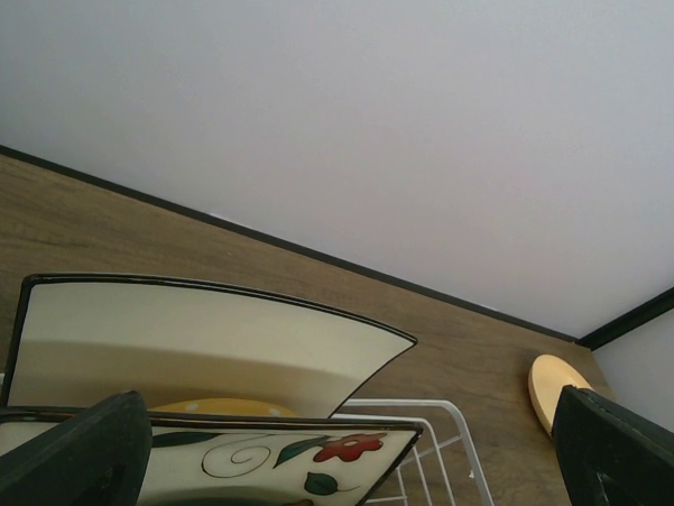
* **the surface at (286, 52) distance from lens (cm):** 46
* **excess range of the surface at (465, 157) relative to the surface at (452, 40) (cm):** 12
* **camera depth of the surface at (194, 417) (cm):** 19
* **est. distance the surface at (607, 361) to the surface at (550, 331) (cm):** 16
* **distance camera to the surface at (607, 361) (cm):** 98
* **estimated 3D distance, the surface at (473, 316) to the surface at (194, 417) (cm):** 67
